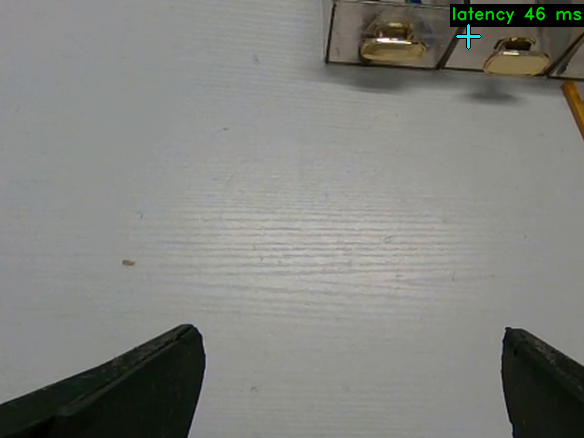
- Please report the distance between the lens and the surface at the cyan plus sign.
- 0.330 metres.
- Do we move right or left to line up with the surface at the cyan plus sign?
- Right.
